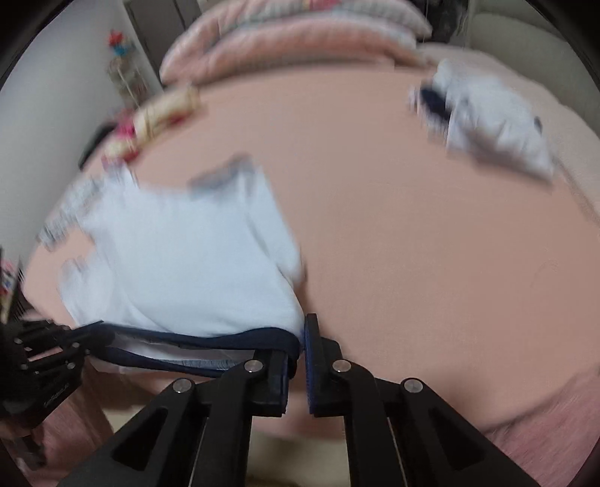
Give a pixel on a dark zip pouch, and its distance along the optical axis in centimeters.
No dark zip pouch in view.

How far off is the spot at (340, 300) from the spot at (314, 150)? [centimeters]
20.5

